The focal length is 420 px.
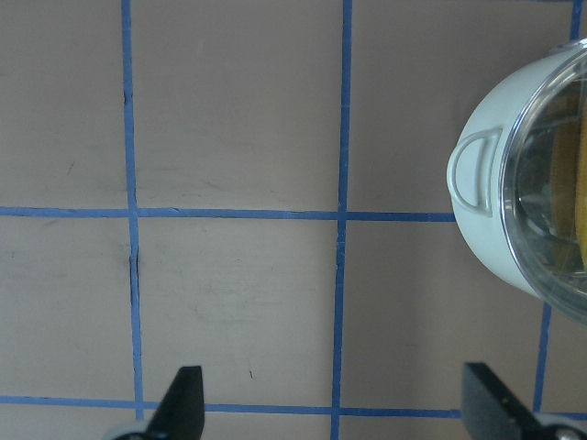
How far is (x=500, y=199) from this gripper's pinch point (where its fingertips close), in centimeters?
24.2

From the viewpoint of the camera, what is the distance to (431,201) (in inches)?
18.60

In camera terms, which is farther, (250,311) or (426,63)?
(250,311)

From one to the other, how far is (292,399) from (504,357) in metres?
0.254

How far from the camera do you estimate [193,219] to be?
0.483m

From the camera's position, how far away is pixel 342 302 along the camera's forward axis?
1.611 ft

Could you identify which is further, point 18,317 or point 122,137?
point 18,317

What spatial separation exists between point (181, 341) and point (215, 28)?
14.03 inches

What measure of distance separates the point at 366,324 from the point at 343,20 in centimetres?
33.8

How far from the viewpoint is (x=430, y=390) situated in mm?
501

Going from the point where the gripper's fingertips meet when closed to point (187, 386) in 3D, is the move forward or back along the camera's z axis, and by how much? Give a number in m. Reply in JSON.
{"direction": "back", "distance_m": 0.031}

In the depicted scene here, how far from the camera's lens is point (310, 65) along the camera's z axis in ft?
1.501

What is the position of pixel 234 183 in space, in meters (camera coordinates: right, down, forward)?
(-0.071, -0.040, 0.477)

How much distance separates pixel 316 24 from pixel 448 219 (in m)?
0.256

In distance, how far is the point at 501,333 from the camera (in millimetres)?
489

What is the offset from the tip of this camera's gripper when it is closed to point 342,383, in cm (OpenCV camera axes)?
(4.2, 13.7, 34.3)

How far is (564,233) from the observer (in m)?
0.410

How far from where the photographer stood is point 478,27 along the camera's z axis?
0.447 meters

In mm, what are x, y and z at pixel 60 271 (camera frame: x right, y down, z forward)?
(-278, 62, 496)

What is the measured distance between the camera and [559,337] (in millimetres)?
488

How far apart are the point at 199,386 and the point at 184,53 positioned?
40.6 cm

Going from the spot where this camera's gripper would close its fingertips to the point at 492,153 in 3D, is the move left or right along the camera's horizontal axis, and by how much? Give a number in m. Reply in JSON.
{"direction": "right", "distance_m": 0.147}

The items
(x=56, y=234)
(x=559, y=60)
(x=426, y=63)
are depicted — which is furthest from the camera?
(x=56, y=234)

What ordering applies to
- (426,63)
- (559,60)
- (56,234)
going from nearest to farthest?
(559,60) → (426,63) → (56,234)

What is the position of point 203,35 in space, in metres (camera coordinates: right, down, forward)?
(-0.102, -0.198, 0.457)

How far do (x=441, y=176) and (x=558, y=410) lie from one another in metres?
0.313

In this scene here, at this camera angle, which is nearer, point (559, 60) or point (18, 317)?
point (559, 60)
